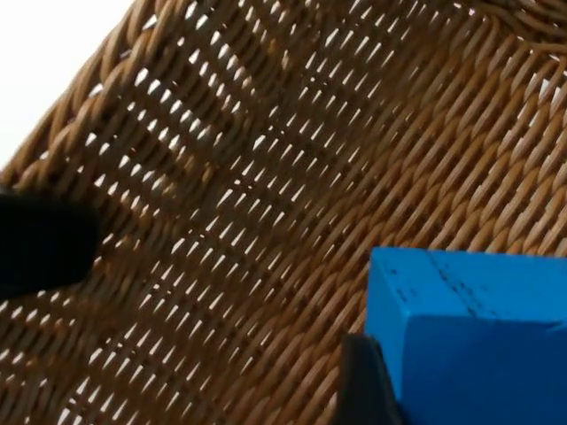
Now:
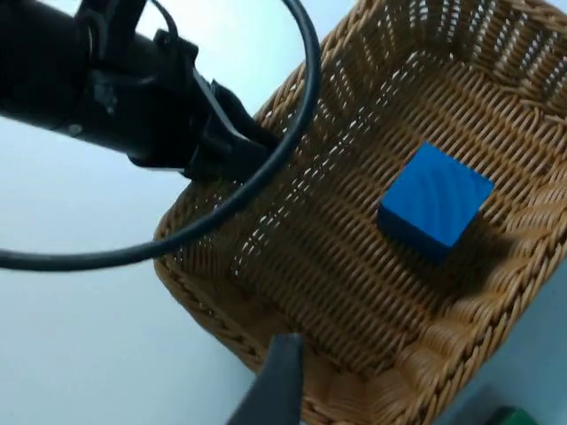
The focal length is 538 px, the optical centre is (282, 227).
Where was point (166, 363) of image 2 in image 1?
out of view
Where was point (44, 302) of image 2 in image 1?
out of view
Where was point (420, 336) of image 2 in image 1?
out of view
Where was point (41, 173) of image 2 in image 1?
out of view
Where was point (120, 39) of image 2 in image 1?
moved
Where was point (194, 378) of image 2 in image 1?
out of view
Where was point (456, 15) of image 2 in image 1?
out of view
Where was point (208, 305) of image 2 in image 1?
out of view
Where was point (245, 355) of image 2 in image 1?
out of view
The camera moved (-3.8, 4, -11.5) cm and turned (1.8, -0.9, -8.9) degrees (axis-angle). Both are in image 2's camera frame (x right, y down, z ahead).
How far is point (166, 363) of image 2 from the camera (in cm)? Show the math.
Match in image 1: out of view, so can't triangulate
Estimated depth ≈ 39.0 cm
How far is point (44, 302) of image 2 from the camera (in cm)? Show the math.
Match in image 1: out of view, so can't triangulate
Estimated depth ≈ 42.1 cm
